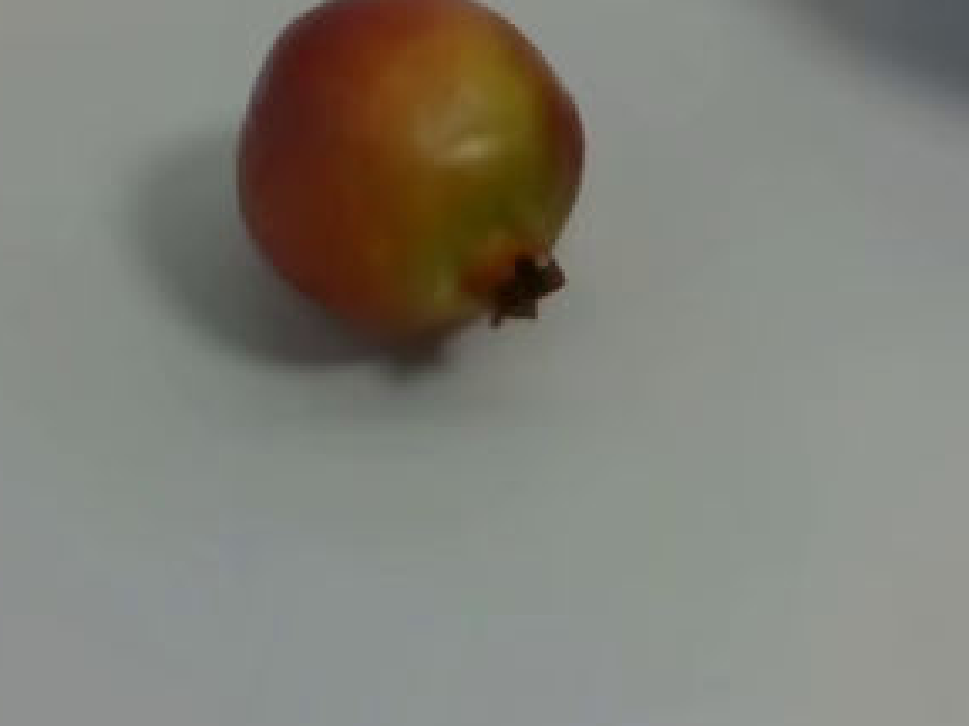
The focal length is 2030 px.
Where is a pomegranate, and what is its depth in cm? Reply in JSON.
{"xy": [408, 136], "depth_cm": 35.9}
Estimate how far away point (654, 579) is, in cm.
38.1
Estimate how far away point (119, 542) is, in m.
0.388
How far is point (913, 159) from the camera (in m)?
0.456
